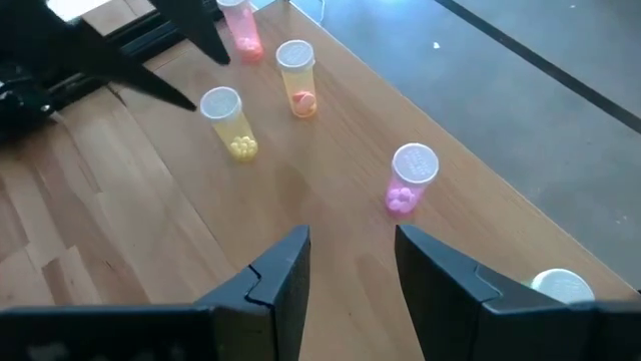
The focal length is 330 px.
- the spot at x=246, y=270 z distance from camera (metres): 0.072
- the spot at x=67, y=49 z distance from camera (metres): 0.142
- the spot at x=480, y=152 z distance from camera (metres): 1.326
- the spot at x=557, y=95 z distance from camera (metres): 1.439
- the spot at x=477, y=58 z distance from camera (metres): 1.545
